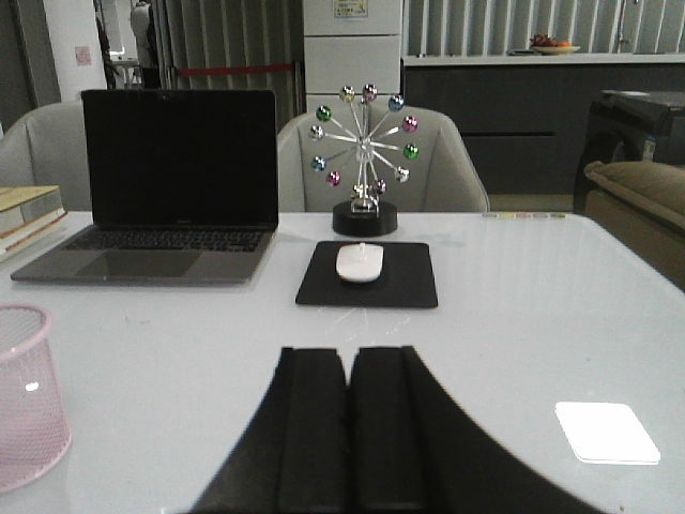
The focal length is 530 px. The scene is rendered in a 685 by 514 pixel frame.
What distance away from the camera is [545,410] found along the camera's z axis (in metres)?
0.429

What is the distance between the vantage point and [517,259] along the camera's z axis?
733mm

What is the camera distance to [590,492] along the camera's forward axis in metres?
0.351

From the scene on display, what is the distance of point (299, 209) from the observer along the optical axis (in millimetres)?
1098

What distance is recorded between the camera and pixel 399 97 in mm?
823

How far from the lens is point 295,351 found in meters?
0.113

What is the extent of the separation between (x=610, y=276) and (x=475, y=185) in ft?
1.221

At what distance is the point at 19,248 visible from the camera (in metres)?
0.784

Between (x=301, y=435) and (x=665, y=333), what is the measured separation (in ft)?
1.864

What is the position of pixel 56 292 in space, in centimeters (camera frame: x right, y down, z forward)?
(-34.2, 5.8, 64.3)

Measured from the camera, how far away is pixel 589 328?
554 mm

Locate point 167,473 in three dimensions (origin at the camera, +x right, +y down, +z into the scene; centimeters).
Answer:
(-11.9, 15.9, 37.0)

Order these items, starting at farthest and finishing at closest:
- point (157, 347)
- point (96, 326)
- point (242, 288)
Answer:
1. point (242, 288)
2. point (96, 326)
3. point (157, 347)

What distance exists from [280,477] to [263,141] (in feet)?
2.590

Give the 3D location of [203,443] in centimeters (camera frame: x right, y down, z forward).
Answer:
(-10.1, 14.9, 39.7)

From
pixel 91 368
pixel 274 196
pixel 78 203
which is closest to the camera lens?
pixel 91 368

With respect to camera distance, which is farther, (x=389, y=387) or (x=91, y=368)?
(x=91, y=368)

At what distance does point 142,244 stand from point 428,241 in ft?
1.397

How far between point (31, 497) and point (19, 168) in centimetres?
107.1

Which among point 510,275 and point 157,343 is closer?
point 157,343

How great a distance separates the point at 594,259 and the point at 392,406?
718 mm

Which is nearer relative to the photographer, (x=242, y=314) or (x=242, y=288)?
(x=242, y=314)

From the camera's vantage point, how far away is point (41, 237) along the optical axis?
2.741 ft
